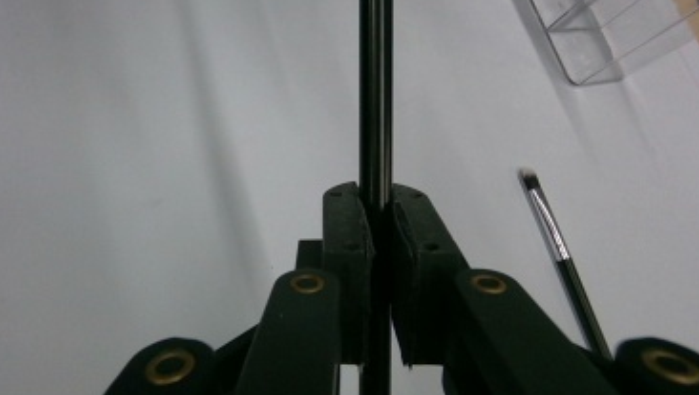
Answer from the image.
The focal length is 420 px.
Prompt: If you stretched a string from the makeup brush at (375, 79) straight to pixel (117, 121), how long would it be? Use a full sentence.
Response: The vector from the makeup brush at (375, 79) to pixel (117, 121) has a length of 13.3 cm.

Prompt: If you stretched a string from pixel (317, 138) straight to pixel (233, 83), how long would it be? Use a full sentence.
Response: The vector from pixel (317, 138) to pixel (233, 83) has a length of 4.6 cm.

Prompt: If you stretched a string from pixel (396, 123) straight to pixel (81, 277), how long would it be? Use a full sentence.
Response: The vector from pixel (396, 123) to pixel (81, 277) has a length of 15.5 cm.

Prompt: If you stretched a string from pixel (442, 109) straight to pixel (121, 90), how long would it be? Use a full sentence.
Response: The vector from pixel (442, 109) to pixel (121, 90) has a length of 15.9 cm.

